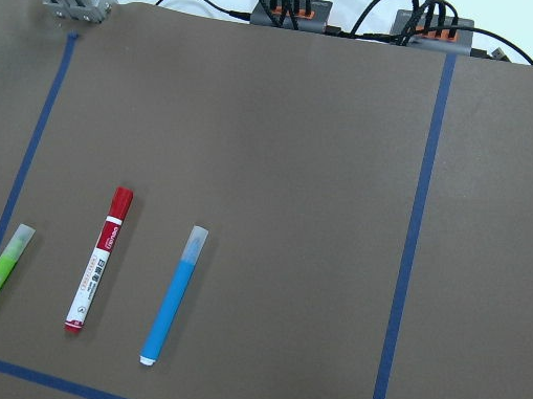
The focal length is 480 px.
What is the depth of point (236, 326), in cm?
44.0
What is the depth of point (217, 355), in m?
0.436
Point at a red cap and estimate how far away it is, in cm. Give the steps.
Pixel: (123, 196)
Edges: (116, 217), (125, 189)
Apparent span = √((125 - 116)² + (217 - 189)²) = 29 px
True span ≈ 2.9 cm
Depth = focal length · true span / apparent span = 480 · 2.9 / 29 = 48.0 cm
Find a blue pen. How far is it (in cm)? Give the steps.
Pixel: (158, 334)
Edges: (145, 365), (201, 227)
Apparent span = √((201 - 145)² + (365 - 227)²) = 149 px
True span ≈ 13.4 cm
Depth = focal length · true span / apparent span = 480 · 13.4 / 149 = 43.2 cm
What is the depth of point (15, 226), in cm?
49.2
